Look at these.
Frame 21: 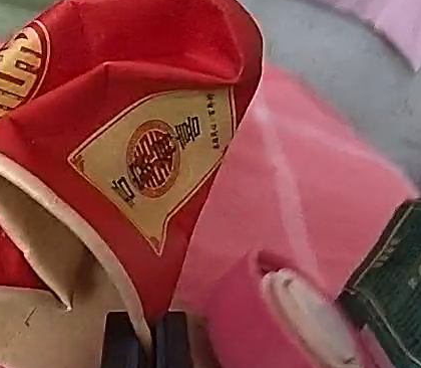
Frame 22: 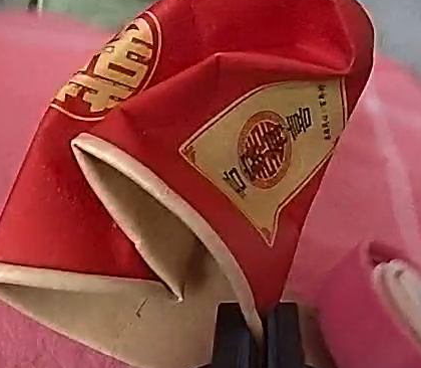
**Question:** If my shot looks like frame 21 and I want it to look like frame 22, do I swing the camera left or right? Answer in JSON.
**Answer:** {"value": "left"}

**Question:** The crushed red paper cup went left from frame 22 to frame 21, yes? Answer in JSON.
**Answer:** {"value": "yes"}

